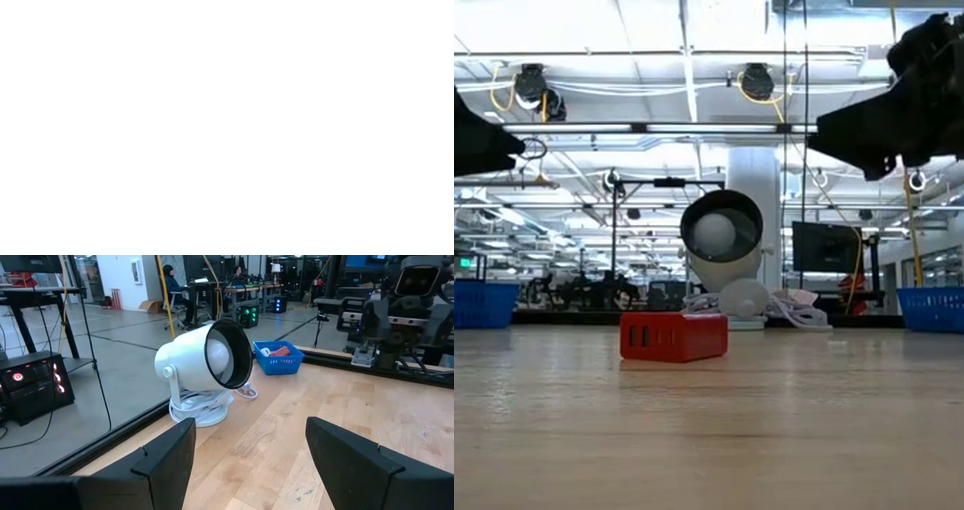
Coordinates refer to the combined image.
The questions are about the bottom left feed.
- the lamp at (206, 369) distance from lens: 32.3 cm
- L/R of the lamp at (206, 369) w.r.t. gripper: Left
